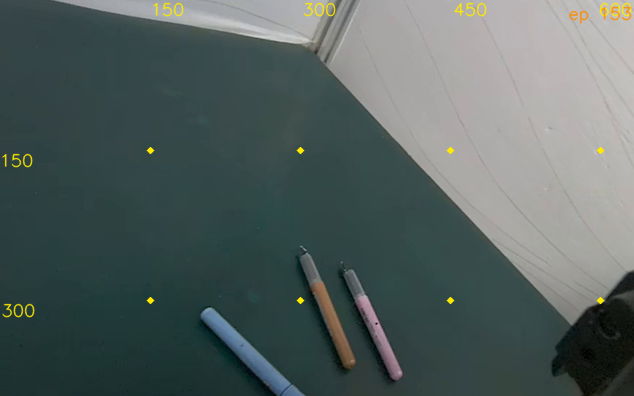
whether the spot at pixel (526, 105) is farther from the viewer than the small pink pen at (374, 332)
Yes
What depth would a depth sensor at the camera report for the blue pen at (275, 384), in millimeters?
346 mm
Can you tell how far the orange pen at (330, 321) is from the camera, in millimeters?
412 mm
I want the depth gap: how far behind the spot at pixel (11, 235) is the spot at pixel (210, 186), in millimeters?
118 mm
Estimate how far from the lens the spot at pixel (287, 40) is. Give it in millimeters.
847 mm
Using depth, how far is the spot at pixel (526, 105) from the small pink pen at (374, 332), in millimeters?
414 mm
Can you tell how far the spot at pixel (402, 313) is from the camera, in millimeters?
466 mm
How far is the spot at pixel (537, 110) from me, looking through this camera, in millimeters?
647 mm
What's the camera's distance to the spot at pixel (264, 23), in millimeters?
800 mm
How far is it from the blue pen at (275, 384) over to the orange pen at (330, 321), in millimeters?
80 mm
